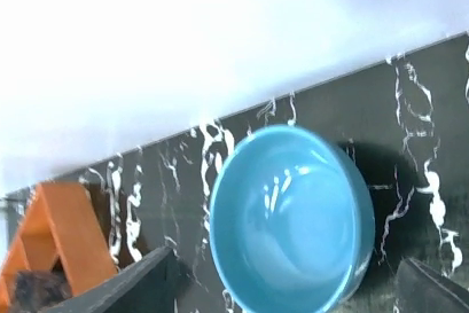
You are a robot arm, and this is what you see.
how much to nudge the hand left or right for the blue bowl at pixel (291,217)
right 0.5 centimeters
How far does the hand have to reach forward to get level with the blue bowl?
about 10.7 centimeters
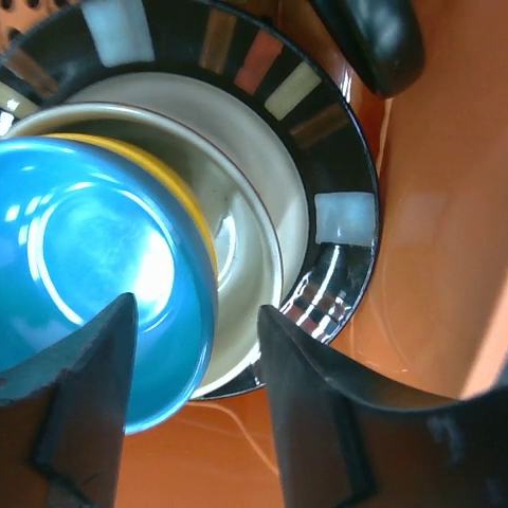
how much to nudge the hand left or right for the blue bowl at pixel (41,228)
left 6.5 centimeters
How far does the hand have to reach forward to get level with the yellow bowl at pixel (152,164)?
about 3.6 centimeters
